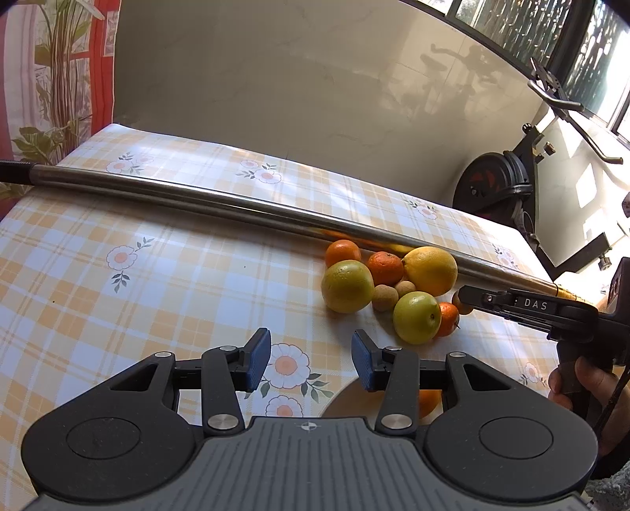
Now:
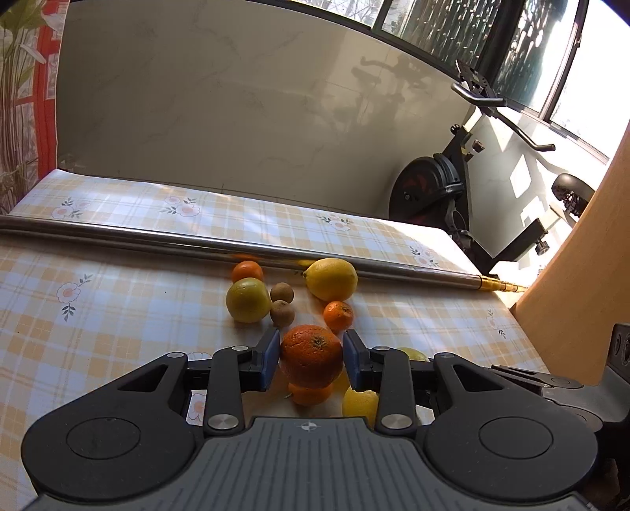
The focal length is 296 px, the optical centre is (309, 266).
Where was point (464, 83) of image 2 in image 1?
[539, 81]
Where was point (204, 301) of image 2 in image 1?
[291, 282]
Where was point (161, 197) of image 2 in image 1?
[236, 159]
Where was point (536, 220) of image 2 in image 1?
[602, 234]
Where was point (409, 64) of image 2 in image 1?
[480, 56]
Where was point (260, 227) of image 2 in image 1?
[348, 204]
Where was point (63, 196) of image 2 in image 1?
[121, 150]
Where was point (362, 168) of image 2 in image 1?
[429, 156]
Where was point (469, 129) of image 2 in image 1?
[541, 129]
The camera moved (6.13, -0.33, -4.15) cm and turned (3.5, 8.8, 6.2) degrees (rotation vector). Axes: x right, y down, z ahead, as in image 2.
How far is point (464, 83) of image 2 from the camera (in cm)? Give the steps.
Match in image 1: (539, 81)
Lens distortion: too large to triangulate
Depth by eye ≈ 95.8 cm
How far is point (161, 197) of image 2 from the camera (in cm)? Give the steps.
Match in image 1: (236, 159)
Lens distortion: too large to triangulate
Depth by eye ≈ 44.9 cm
